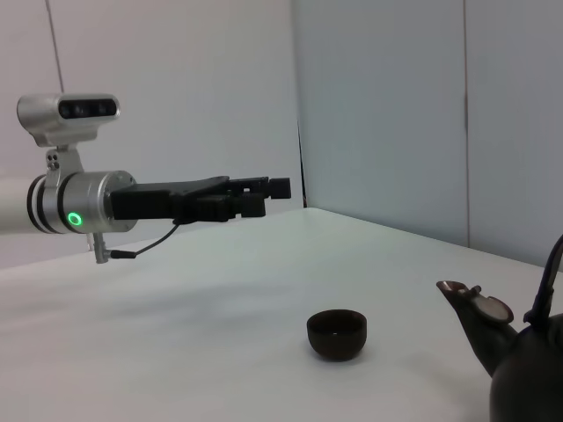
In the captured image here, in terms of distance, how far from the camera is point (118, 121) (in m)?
0.836

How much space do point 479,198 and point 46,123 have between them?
1.723ft

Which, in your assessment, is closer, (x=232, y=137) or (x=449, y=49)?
(x=449, y=49)

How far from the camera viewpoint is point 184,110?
0.888m

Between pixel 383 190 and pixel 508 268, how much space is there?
27.3cm

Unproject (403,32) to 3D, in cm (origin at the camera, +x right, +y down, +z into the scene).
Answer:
(16.4, -25.5, 75.8)

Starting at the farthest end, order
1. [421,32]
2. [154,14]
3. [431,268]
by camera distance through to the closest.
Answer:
[154,14] > [421,32] > [431,268]

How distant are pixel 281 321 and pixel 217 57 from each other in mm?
539

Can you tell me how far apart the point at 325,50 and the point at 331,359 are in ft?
2.019

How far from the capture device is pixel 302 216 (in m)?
0.975

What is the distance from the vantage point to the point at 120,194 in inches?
18.43

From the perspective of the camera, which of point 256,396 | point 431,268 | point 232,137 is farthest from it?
point 232,137

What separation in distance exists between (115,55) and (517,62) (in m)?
0.567

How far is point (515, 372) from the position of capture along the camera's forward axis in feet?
0.807

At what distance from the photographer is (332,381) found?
16.25 inches

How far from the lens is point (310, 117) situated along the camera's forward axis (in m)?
0.993

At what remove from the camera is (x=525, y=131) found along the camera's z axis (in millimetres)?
630

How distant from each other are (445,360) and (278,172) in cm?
62.2

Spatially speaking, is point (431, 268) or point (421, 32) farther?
point (421, 32)

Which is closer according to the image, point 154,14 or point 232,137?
point 154,14

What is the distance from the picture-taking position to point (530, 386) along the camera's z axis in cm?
23.7

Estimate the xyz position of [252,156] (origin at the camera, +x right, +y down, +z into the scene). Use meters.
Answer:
(-0.063, -0.101, 0.971)

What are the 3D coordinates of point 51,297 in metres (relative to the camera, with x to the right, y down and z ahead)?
(-0.284, 0.103, 0.648)
